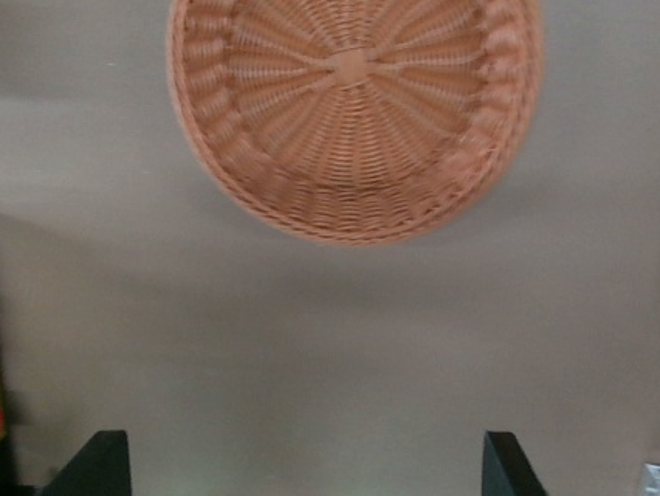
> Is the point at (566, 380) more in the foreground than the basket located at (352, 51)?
nope
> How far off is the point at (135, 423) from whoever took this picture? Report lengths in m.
0.666 m
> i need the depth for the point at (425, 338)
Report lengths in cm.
59.6 cm
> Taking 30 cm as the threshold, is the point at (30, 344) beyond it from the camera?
yep
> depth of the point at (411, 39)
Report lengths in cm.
49.8 cm
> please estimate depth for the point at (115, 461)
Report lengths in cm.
14.3 cm
